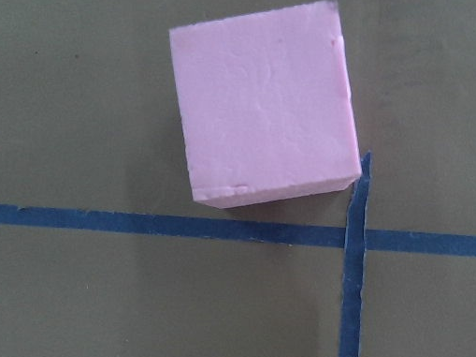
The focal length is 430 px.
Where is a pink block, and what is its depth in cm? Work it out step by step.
Location: (264, 87)
Endpoints: (181, 118), (350, 93)
Apparent size = √((350 - 181)² + (118 - 93)²) = 171 px
Actual size ≈ 5.8 cm
Depth = focal length · actual size / apparent size = 430 · 5.8 / 171 = 14.6 cm
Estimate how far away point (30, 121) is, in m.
0.212
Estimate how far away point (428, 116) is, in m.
0.202
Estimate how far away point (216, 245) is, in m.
0.206
